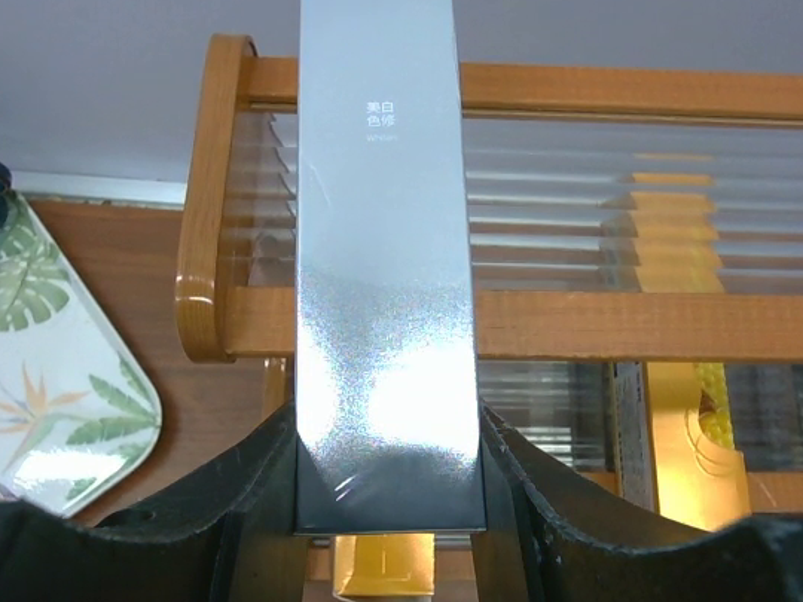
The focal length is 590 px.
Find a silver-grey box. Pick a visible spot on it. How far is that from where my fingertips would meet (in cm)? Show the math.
Where the fingertips would meet: pixel (390, 408), depth: about 14.9 cm
Silver-grey box: pixel (385, 369), depth: about 12.1 cm
Ahead = object depth - fingertip depth = 12.1 - 14.9 = -2.8 cm
Right of the fingertips: about -0.1 cm
Down from the fingertips: about -1.1 cm
Straight-line distance = sqrt(ahead^2 + right^2 + down^2) = sqrt((-2.8)^2 + (-0.1)^2 + (-1.1)^2) = 3.0 cm
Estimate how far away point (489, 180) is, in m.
0.200
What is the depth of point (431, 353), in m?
0.121
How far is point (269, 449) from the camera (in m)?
0.105
